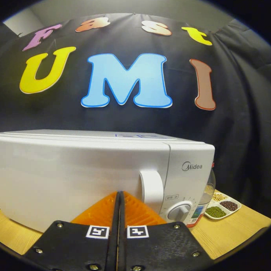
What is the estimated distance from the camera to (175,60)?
47.9 centimetres

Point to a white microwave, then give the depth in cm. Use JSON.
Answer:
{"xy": [88, 171], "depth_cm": 12.2}

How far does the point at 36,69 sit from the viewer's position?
1.320ft

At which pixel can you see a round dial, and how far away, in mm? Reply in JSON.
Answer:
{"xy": [179, 211], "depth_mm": 139}

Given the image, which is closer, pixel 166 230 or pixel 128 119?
pixel 166 230

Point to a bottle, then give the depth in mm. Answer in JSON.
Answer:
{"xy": [205, 201], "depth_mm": 177}

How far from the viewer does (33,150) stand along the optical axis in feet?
0.37

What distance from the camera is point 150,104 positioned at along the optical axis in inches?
18.48

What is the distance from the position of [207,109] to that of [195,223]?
0.51 m

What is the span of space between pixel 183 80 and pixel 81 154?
536 millimetres

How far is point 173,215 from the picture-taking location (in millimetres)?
140

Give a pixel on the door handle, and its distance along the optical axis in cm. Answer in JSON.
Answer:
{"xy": [151, 189], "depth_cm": 11.3}

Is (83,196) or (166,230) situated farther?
(83,196)

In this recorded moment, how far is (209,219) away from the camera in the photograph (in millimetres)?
230

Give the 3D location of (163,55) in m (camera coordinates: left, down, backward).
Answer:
(-0.140, -0.419, -0.474)

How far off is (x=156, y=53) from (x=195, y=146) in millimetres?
550

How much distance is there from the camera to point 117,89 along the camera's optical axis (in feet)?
1.50

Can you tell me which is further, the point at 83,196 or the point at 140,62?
the point at 140,62

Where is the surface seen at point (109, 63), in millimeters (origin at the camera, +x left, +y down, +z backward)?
(97, -344, -449)

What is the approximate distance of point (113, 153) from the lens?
0.410 ft

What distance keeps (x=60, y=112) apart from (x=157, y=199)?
0.49m
